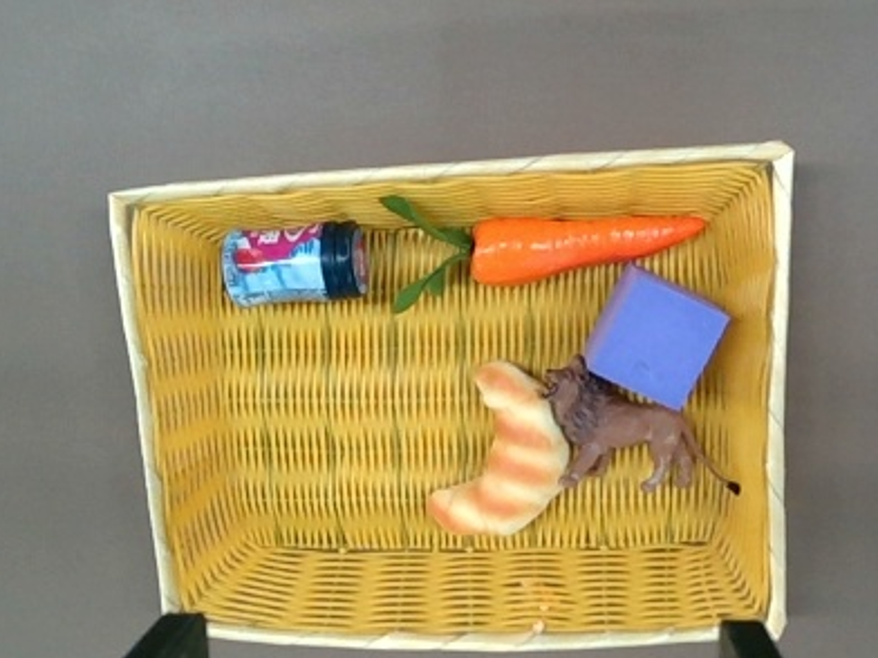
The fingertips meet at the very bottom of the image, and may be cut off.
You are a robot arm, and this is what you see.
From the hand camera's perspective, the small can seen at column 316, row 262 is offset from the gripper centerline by 2 inches up.
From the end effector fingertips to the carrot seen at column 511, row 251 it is 14 inches.
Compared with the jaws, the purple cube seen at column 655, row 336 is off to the right.
